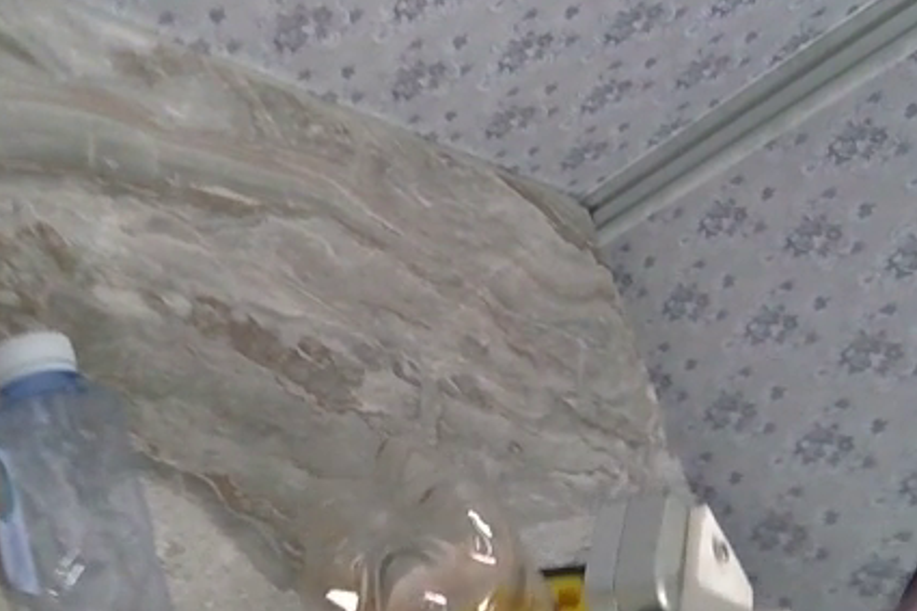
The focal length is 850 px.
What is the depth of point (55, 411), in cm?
33.6
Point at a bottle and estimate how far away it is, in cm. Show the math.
Pixel: (61, 480)
Edges: (8, 585), (154, 547)
Apparent span = sqrt((154 - 8)^2 + (585 - 547)^2) = 151 px
Physical span: about 6.0 cm
Distance = focal length * physical span / apparent span = 850 * 6.0 / 151 = 33.8 cm
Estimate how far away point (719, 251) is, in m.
0.811
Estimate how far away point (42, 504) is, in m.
0.323
